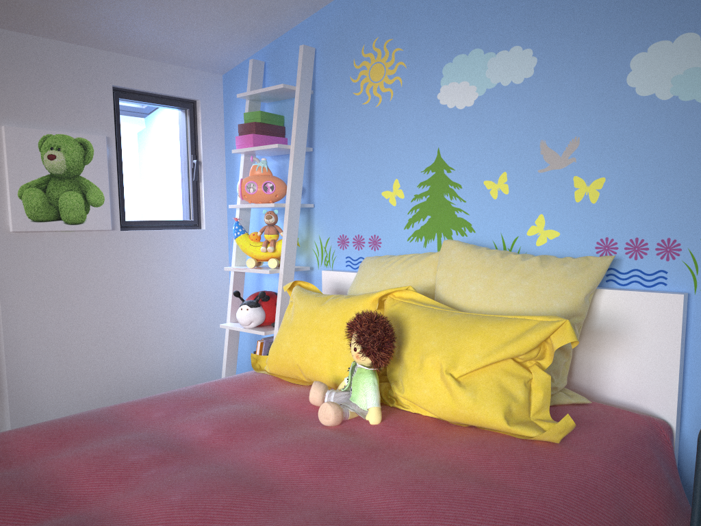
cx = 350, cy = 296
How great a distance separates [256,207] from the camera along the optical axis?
9.68 feet

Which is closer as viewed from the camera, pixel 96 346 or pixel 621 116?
pixel 621 116

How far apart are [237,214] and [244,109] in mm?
623

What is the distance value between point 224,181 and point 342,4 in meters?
1.16

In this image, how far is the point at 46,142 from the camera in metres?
2.66

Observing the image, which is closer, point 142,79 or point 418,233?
point 418,233

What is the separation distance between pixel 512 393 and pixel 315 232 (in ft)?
5.20

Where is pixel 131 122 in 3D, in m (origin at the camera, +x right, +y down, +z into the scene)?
(-1.10, -0.87, 3.03)

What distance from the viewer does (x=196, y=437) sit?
5.36 ft

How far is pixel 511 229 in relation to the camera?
2304 mm

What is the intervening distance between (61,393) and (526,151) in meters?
2.29

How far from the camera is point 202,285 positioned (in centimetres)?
336

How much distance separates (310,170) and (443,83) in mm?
818

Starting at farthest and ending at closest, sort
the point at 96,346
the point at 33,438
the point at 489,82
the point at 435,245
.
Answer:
the point at 96,346, the point at 435,245, the point at 489,82, the point at 33,438

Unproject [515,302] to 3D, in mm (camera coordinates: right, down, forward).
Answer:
(527, 19, 1940)

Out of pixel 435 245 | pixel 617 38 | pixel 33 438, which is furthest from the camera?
pixel 435 245

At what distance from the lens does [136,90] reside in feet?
9.89

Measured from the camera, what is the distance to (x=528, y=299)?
1931 mm

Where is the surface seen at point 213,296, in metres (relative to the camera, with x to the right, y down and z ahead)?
(-0.77, 0.00, 3.42)

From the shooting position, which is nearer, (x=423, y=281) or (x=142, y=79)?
(x=423, y=281)

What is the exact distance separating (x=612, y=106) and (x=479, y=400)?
112cm

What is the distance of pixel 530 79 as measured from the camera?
2.20 m

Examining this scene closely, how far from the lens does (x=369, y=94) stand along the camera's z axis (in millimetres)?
2689
